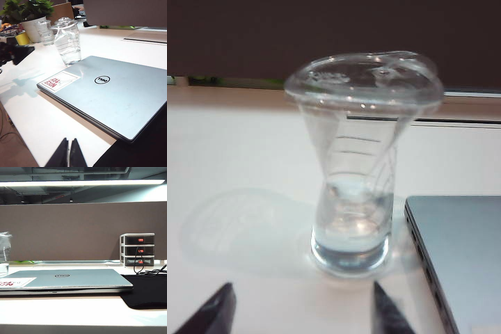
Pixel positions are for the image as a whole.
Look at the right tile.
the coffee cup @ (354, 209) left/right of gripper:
Right.
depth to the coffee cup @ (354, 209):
22 cm.
